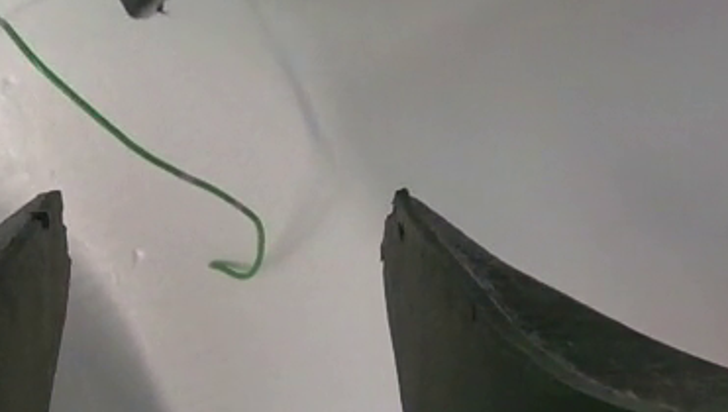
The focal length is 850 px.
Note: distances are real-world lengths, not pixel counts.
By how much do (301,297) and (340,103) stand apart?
0.048m

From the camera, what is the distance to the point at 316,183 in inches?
7.93

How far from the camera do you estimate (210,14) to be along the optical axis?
0.633ft

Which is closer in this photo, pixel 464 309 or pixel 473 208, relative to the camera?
pixel 464 309

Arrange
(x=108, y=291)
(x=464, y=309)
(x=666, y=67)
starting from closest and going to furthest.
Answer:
(x=464, y=309)
(x=666, y=67)
(x=108, y=291)

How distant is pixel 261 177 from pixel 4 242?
0.094 metres

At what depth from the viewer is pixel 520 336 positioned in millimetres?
92

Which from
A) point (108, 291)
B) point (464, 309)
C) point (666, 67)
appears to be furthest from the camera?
point (108, 291)

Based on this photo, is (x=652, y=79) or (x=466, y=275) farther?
(x=652, y=79)

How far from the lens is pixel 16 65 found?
0.651ft

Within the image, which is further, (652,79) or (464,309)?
(652,79)

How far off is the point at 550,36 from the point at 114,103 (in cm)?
10.2

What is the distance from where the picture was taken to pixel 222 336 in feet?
0.698

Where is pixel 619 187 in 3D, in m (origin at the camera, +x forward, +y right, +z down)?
(0.198, 0.055, -0.005)

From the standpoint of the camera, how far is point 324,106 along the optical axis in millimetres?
197

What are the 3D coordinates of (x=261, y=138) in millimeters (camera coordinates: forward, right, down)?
(200, -25, -16)

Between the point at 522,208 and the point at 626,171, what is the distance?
0.024 meters

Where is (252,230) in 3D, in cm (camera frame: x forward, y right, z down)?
(20.5, -2.8, 0.6)

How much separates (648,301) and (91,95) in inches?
5.43

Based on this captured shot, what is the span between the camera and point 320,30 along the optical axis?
19.3 centimetres

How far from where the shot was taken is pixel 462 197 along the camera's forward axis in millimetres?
200

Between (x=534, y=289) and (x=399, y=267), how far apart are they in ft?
0.104

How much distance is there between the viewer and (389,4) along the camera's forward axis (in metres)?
0.190
